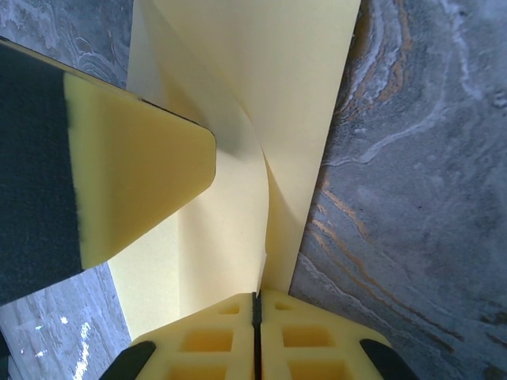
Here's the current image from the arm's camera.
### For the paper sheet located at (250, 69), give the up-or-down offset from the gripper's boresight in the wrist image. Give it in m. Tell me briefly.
0.066 metres up.

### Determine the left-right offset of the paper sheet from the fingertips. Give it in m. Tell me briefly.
0.002 metres left, roughly.

